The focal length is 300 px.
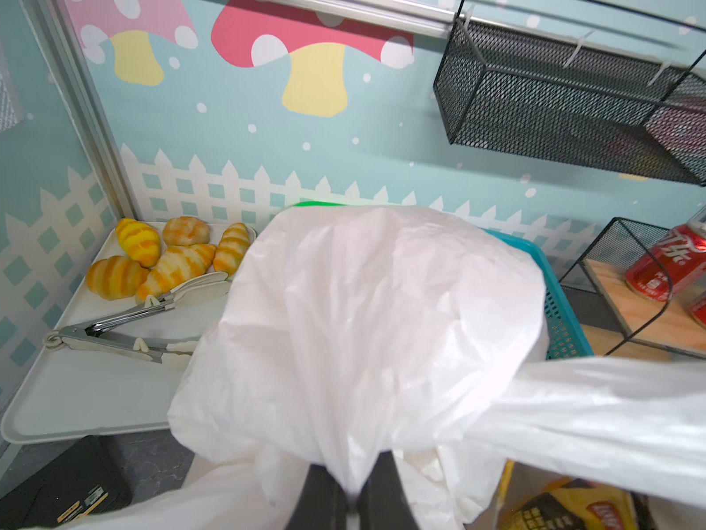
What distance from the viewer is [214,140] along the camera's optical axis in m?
0.525

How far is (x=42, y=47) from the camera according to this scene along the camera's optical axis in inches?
15.73

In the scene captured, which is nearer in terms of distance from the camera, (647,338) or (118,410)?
(118,410)

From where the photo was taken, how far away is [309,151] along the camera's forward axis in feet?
1.777

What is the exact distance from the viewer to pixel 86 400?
392 mm

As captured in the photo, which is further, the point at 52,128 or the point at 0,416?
the point at 52,128

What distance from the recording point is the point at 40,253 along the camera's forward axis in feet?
1.440

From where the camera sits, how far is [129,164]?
21.70 inches

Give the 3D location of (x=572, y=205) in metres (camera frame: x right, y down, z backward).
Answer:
(0.467, -0.118, -0.627)

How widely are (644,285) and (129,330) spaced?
2.655 feet

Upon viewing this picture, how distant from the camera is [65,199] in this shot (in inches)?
18.52

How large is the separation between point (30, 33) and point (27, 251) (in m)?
0.272

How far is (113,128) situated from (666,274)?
0.913 m

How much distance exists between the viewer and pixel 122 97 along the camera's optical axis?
0.475 metres

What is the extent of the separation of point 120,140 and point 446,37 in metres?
0.560

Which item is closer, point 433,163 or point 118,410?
point 118,410

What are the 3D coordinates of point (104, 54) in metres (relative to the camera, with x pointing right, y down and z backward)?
(-0.373, -0.295, -0.435)

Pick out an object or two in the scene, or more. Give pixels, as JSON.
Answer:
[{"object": "plastic bag", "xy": [363, 321]}]
